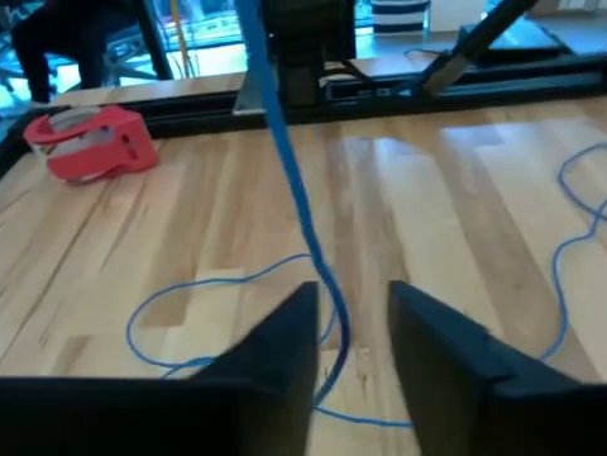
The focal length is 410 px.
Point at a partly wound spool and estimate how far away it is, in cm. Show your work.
Position in the image: (91, 141)
Edge pixels: (40, 155), (147, 130)
Apparent span = √((147 - 40)² + (155 - 130)²) = 110 px
Actual span ≈ 11.4 cm
Depth = focal length · actual span / apparent span = 410 · 11.4 / 110 = 42.5 cm
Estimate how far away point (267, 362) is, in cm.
6.4
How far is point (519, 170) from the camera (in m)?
0.386
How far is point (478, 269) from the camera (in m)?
0.305
